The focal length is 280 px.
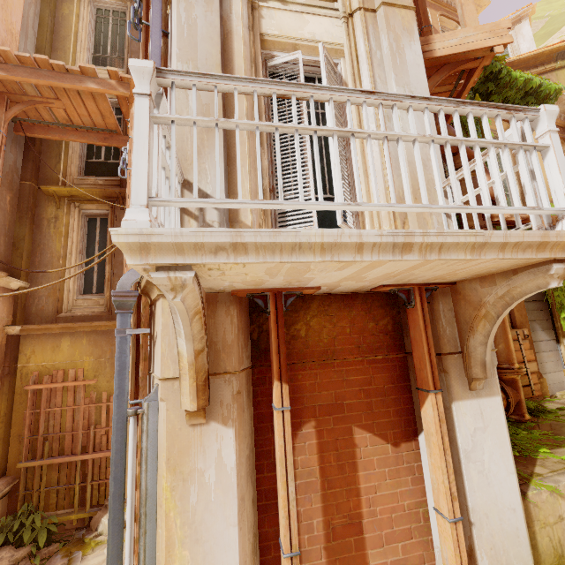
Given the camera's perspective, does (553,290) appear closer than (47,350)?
No

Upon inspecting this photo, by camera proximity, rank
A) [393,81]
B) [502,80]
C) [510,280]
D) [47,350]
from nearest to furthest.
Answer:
1. [510,280]
2. [393,81]
3. [47,350]
4. [502,80]

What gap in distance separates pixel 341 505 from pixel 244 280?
2511 mm

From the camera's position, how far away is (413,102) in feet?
6.89

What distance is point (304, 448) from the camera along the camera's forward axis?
287 centimetres

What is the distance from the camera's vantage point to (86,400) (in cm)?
680

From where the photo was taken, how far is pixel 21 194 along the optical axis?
743 centimetres

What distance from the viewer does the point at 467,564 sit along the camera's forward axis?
8.04ft

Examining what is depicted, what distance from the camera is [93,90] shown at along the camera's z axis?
6203mm

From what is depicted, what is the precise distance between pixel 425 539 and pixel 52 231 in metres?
9.89

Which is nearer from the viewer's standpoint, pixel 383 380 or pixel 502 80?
pixel 383 380

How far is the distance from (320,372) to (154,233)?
2.25m

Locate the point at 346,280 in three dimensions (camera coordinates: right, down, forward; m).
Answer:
(0.55, -0.02, 2.42)

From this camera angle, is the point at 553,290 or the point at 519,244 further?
the point at 553,290

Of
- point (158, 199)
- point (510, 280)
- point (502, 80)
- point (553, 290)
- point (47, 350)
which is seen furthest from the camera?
point (502, 80)

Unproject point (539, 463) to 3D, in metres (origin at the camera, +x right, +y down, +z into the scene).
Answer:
(3.34, 2.34, 3.66)

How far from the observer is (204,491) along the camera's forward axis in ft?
7.58

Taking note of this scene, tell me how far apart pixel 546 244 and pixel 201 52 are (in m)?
3.93

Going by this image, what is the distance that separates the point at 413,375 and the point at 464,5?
6.45 m

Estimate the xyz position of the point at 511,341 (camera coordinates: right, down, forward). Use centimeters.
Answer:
(447, 115, 551)

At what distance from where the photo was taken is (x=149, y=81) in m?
1.73

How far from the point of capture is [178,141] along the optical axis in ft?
9.94

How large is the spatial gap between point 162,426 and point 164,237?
1730 mm
